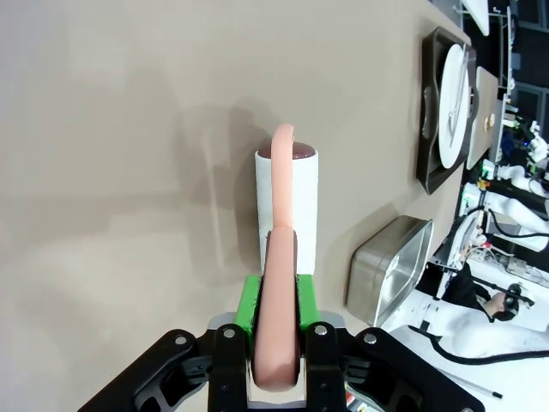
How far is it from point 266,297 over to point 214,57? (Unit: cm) Close to 14.8 centimeters.
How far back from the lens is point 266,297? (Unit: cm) 12.8 centimeters or so.
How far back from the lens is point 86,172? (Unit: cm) It's about 14.6 centimeters away.
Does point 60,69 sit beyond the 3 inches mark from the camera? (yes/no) Yes
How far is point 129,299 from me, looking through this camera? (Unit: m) The camera is 0.185 meters from point 129,299.
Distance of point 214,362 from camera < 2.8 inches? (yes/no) No
